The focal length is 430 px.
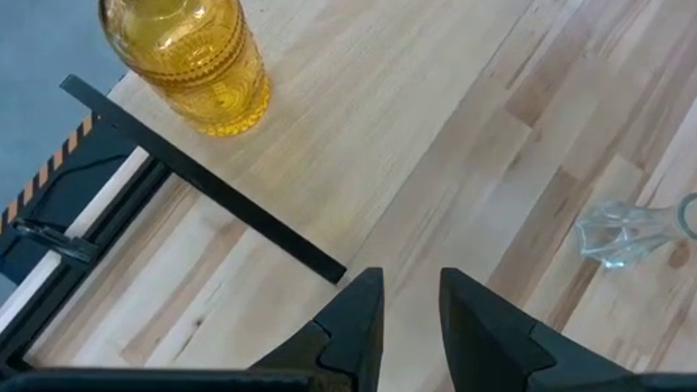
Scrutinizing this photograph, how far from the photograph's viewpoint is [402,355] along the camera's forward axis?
0.40 m

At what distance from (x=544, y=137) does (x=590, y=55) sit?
0.11 meters

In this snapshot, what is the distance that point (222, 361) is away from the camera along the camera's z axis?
39.9cm

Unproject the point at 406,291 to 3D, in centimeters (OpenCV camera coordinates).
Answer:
(5.7, 9.4, 40.9)

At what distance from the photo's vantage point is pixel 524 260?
41.4 centimetres

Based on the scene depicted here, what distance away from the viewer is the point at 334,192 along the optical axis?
28.1 centimetres

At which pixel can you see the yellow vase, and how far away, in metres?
(190,46), 0.204 metres

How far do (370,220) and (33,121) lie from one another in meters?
1.48

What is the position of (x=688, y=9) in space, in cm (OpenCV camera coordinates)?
(39.4, -21.7, 47.0)

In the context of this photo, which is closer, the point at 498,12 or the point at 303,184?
the point at 303,184

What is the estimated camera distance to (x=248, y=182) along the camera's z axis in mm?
283

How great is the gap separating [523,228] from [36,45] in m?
1.61

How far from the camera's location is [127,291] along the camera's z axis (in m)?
0.41

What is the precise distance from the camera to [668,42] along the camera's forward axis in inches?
18.18

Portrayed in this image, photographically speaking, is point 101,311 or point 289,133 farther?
point 101,311

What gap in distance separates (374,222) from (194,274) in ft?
0.73

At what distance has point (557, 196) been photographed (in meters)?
0.43
